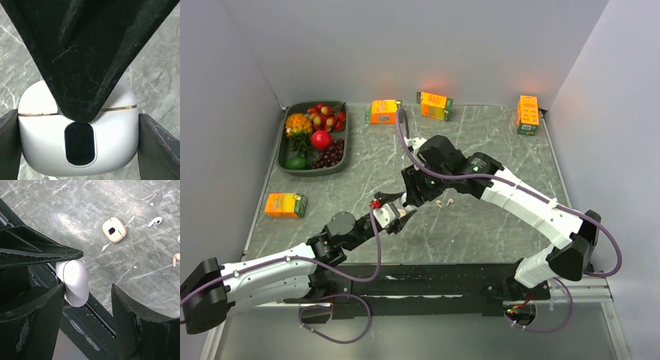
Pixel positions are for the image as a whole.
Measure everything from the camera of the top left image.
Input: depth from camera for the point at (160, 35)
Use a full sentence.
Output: From where the picture was taken, the point at (160, 35) is about 19.5 in away.
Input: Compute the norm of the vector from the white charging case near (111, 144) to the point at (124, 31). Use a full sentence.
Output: In the real scene, the white charging case near (111, 144) and the point at (124, 31) are separated by 2.0 in, point to point.
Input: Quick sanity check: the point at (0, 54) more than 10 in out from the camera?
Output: yes
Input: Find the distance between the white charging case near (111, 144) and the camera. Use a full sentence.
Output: The white charging case near (111, 144) sits 5.1 in from the camera.
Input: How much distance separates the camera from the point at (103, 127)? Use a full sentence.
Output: Measured from the camera, the point at (103, 127) is 5.0 in away.
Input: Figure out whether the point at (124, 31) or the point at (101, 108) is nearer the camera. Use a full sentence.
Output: Of the point at (101, 108) and the point at (124, 31), the camera is closer to the point at (124, 31).
